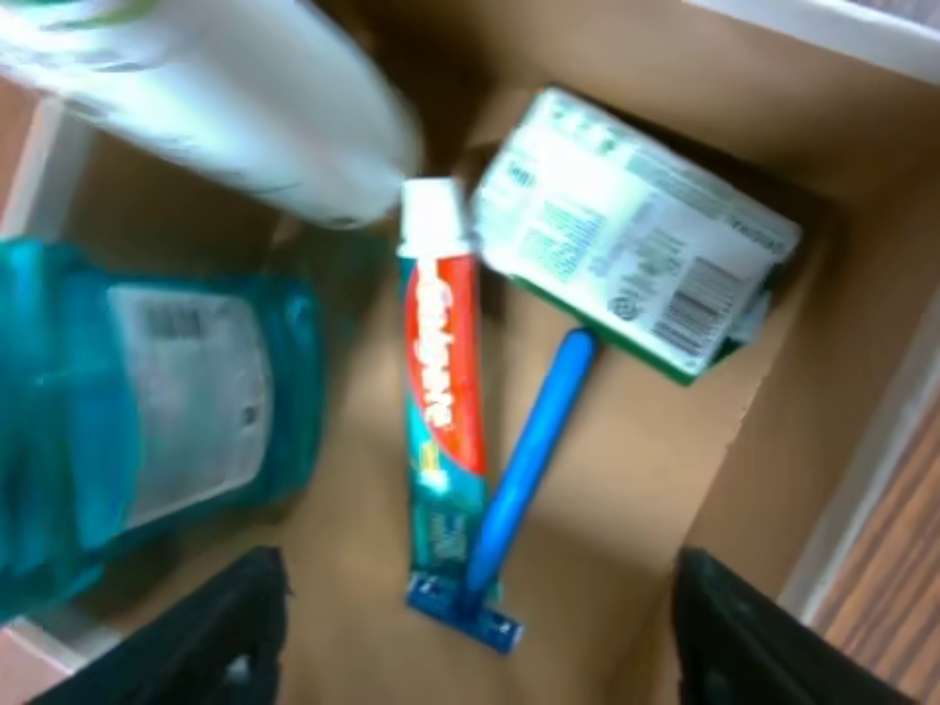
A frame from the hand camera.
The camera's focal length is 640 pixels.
Pulling the white-green packet at 641,234 to centre it in the picture: is the leading edge its left or right side?
Answer: Left
Sweeping the blue razor at 523,470 farther from the white tube at 190,98: fingers go on which side of the blue razor at 523,470, right or left, in the camera view?
Answer: Left
To crop this photo so the blue razor at 523,470 stays in but the teal mouthwash bottle at 51,451 is cut off, which side should I trim from, right or left?
Answer: Left
If this photo were printed on clear film and viewed from the front, would the teal mouthwash bottle at 51,451 be on the left or right of the white-green packet at 641,234?
Answer: Left
Which would a tape measure from the camera show a bigger reading for, the blue razor at 523,470 or the teal mouthwash bottle at 51,451?
Answer: The blue razor
Does moving the white tube at 190,98 leftward, as the camera sees it, eat into the gap between it and the red-and-teal toothpaste tube at 441,392?
Answer: No
